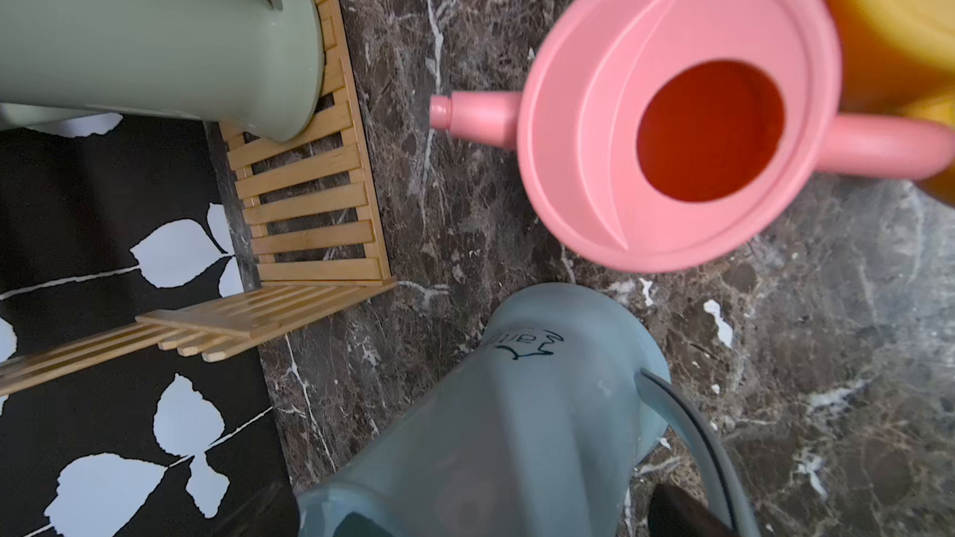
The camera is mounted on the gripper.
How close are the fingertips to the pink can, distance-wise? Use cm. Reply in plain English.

Approximately 12.9 centimeters.

